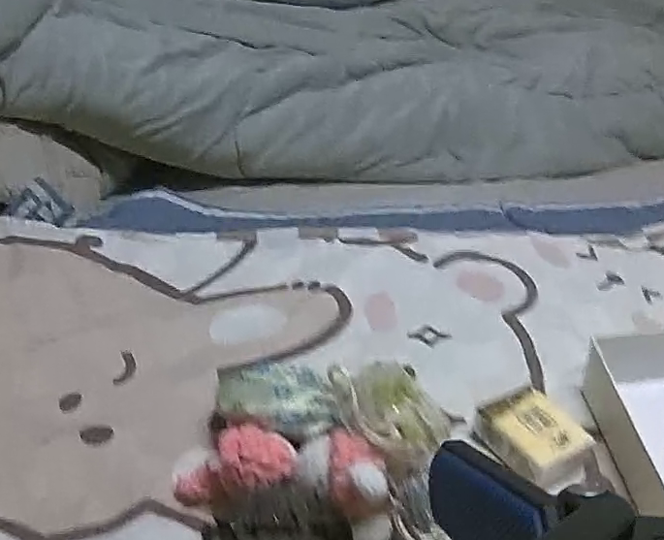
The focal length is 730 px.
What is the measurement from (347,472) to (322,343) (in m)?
0.203

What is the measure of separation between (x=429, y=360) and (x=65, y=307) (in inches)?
12.46

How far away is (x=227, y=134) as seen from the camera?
840 millimetres

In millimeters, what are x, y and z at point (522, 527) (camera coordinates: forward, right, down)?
(107, 32, 40)

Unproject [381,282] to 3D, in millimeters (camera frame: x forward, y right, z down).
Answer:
(660, 45, 11)

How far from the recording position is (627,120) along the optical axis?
93.7cm

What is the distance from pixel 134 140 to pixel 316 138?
0.218 meters

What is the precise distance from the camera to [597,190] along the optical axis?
88.1cm

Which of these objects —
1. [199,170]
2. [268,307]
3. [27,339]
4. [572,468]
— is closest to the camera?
[572,468]

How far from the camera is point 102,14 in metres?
0.855

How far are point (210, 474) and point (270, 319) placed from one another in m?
0.193

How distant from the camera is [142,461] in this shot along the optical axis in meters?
0.469

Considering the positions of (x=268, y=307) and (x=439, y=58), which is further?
(x=439, y=58)

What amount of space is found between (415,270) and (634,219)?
1.030ft

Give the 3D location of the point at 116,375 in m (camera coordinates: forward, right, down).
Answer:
(0.552, -0.170, 0.085)

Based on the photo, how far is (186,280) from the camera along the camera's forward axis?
0.660 m

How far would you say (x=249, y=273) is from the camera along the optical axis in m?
0.669

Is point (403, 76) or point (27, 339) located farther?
point (403, 76)

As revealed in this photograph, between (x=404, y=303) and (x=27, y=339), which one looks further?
(x=404, y=303)

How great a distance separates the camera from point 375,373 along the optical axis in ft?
1.502

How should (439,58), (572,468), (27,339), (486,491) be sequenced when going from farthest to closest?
(439,58) → (27,339) → (572,468) → (486,491)

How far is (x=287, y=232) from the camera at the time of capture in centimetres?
71.6

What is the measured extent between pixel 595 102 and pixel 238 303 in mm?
603
